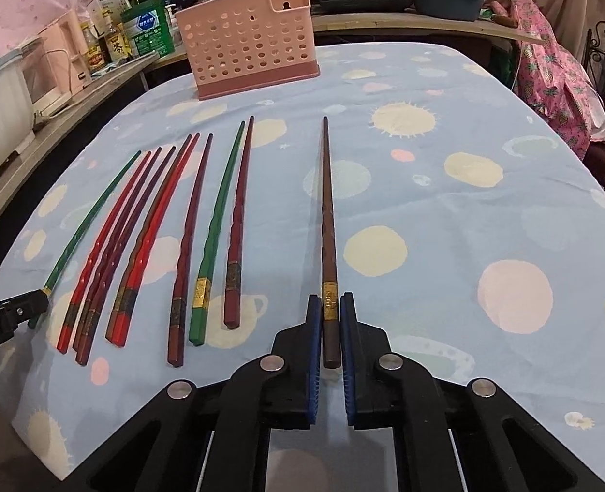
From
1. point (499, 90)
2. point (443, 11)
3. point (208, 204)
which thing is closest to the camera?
point (208, 204)

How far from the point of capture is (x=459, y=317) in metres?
0.129

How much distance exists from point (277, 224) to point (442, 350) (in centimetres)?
12.4

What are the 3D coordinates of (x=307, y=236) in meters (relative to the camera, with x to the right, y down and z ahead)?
(0.003, -0.006, 0.182)

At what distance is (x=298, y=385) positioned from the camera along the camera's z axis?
0.070 metres

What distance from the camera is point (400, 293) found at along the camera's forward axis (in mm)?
145

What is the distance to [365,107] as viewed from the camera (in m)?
0.279

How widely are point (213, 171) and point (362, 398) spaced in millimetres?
232

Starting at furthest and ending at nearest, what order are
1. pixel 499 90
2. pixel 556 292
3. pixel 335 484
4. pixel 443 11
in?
pixel 443 11, pixel 499 90, pixel 556 292, pixel 335 484

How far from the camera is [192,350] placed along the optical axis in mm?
146

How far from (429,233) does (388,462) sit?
12.6cm

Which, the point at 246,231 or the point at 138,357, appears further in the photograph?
the point at 246,231

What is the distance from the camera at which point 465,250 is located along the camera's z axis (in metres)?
0.152

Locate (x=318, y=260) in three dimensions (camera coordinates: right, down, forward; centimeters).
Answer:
(0.9, 0.8, 16.9)

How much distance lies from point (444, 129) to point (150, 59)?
0.722m

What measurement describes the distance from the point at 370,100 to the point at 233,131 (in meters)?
0.150

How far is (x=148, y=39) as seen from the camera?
580 mm

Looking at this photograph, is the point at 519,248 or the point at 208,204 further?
the point at 208,204

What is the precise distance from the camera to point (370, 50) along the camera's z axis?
443 mm

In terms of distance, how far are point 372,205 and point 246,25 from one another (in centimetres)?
31.3

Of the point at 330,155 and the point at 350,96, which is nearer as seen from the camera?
the point at 330,155

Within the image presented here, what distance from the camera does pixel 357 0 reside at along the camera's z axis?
0.645 metres

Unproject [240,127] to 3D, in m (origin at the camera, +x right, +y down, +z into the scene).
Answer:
(-0.067, -0.121, 0.291)
